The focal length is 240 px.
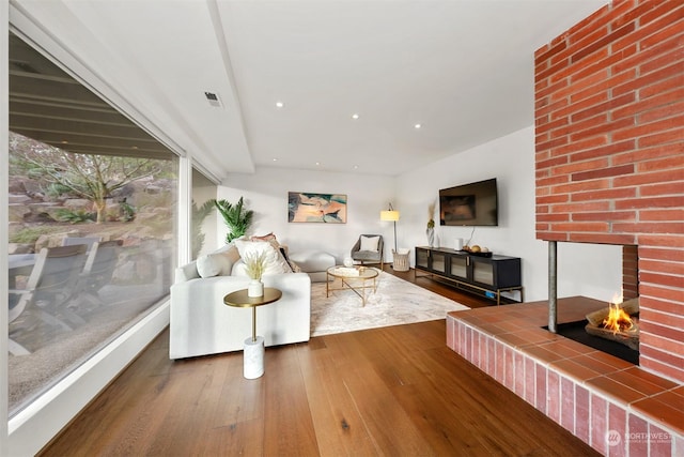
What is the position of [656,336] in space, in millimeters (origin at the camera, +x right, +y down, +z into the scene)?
(1543, 529, 1193)

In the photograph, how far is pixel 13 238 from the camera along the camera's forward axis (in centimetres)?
114

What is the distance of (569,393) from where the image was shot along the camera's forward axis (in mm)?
1245

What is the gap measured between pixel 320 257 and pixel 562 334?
323 centimetres

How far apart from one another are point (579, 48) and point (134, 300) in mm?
3901

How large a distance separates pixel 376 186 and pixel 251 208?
3.18m

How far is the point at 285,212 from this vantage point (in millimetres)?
5793

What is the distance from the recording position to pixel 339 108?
9.00 ft

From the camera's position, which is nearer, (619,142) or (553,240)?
(619,142)

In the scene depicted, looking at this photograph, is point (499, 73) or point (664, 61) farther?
point (499, 73)

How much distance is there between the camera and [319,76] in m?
2.12

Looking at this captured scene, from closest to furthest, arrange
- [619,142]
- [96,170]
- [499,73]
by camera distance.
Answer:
[619,142] < [96,170] < [499,73]

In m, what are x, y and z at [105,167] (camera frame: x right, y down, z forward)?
(-1.74, -0.45, 1.79)

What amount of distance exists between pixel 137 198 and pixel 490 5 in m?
3.02

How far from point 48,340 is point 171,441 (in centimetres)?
90

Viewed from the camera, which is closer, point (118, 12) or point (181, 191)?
point (118, 12)

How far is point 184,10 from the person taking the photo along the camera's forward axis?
49.9 inches

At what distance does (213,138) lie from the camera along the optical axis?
10.7ft

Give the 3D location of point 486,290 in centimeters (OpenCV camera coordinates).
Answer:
(194, 83, 327)

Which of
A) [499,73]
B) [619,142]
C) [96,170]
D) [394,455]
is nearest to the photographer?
[394,455]

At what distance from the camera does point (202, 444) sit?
1.18 meters

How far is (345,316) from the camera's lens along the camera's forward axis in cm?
277

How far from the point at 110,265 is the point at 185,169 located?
5.83 ft
